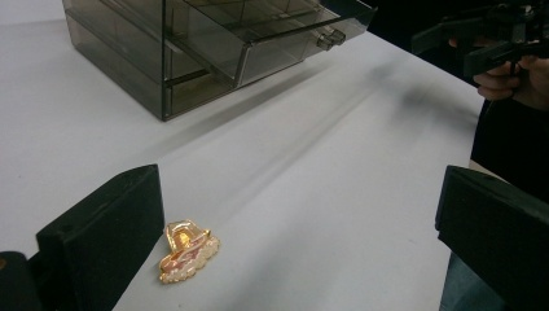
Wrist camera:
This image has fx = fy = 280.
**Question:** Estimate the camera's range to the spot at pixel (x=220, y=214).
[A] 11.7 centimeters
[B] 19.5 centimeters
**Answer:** B

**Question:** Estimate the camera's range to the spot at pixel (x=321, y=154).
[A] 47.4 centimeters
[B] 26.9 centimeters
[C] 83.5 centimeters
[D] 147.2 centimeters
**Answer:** B

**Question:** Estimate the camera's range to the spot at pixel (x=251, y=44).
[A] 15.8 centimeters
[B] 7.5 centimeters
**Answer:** A

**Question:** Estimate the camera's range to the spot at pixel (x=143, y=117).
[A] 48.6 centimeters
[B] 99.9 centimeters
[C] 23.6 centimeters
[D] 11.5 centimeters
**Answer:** C

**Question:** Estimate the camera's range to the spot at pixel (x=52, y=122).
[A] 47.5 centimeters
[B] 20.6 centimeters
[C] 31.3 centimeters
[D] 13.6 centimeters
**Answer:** B

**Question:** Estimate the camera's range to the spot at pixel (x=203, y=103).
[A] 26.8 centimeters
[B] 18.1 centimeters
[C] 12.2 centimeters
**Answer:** A

